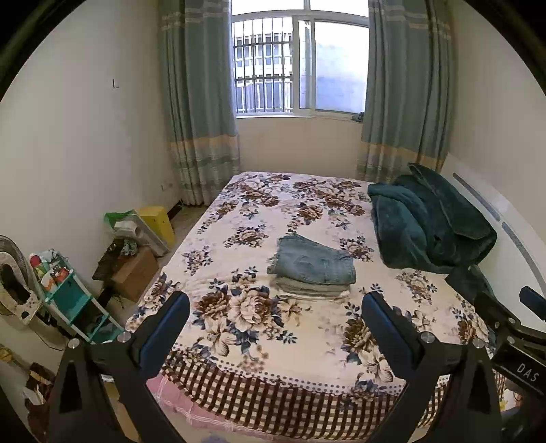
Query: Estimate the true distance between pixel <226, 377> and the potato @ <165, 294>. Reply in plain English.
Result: I can't answer that: there isn't a potato in the photo.
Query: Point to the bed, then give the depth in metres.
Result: <238, 211>, 1.41 metres
